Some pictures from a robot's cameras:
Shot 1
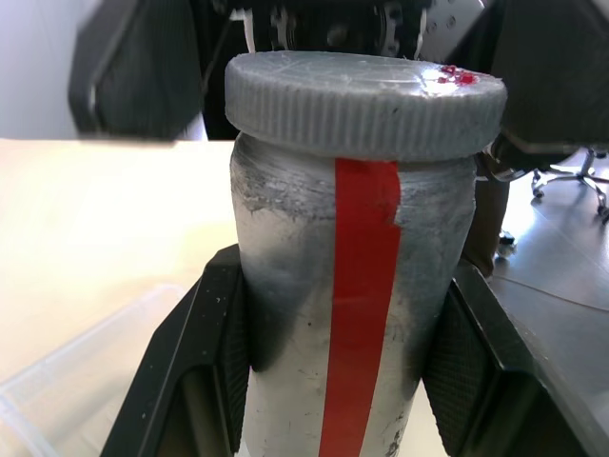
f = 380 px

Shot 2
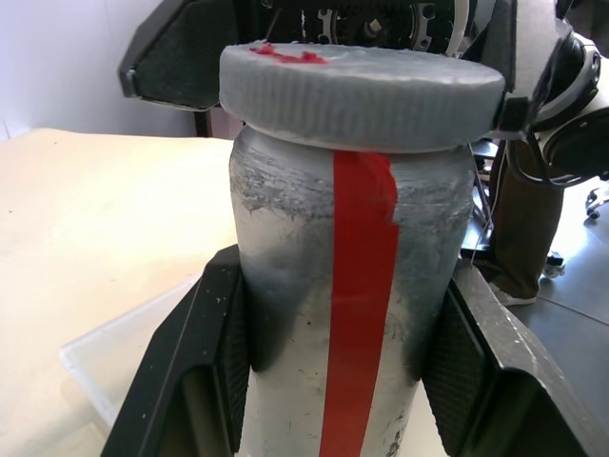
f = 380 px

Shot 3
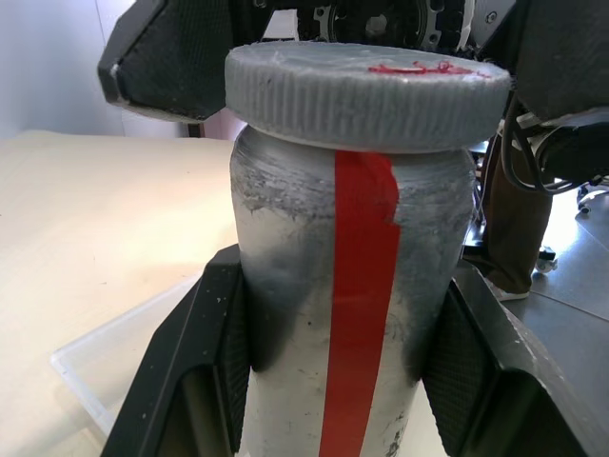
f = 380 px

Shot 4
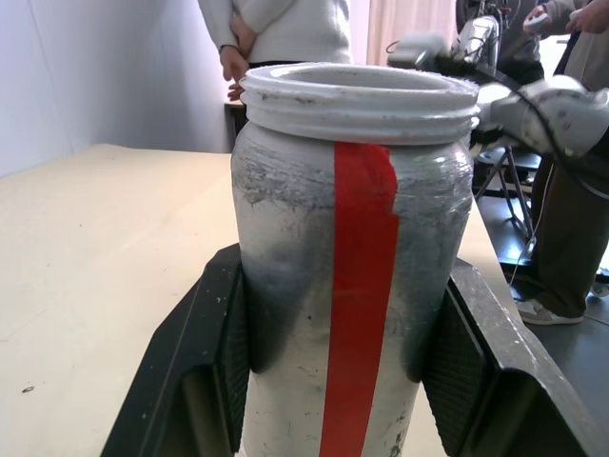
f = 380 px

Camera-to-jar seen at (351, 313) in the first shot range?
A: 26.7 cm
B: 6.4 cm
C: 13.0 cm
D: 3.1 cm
B
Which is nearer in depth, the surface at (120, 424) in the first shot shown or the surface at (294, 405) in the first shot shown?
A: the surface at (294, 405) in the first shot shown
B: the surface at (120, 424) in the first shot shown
B
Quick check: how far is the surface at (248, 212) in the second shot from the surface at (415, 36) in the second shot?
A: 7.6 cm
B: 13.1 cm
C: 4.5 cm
A
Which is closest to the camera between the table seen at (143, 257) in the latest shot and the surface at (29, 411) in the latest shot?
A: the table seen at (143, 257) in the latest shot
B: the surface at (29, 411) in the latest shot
B
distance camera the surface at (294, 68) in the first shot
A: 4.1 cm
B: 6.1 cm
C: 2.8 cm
B
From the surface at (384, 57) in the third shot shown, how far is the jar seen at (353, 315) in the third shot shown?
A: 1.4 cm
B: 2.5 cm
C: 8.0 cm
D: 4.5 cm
D
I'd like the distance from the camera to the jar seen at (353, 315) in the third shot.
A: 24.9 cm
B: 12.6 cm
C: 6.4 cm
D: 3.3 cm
C
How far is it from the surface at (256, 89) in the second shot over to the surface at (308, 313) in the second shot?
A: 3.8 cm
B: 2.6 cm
A
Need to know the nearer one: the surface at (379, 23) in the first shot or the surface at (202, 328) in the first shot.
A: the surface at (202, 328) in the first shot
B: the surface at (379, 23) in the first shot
A
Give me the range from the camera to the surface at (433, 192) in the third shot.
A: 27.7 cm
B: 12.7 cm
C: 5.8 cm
C
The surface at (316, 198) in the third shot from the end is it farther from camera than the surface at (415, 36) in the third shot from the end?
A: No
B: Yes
A
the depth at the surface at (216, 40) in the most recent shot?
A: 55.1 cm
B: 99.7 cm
B
